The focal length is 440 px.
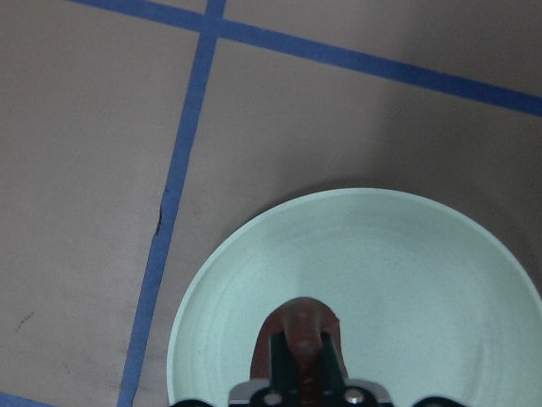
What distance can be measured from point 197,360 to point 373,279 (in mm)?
107

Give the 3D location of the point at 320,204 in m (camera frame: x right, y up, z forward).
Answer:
(0.025, 0.000, 0.221)

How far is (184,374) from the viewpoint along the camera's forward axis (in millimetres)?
236

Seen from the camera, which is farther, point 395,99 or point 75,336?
point 75,336

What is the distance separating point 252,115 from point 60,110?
10.8 centimetres

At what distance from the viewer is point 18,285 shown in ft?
0.838

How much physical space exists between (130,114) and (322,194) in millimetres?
116

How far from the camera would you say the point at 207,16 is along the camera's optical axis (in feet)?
0.770

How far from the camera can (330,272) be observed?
0.795ft

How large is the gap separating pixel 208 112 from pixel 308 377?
0.504 ft

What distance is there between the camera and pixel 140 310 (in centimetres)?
25.4

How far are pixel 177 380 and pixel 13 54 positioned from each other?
20.0 centimetres

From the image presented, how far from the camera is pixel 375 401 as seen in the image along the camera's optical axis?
0.369ft

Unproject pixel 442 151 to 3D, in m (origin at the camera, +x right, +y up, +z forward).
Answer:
(0.093, 0.028, 0.237)

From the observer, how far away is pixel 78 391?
0.261 metres

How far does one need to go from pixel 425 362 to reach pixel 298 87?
0.552ft

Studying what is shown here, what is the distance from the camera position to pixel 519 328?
0.230 m

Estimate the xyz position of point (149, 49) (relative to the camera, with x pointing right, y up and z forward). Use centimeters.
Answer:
(-6.6, 8.4, 23.8)

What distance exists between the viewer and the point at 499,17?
229 millimetres
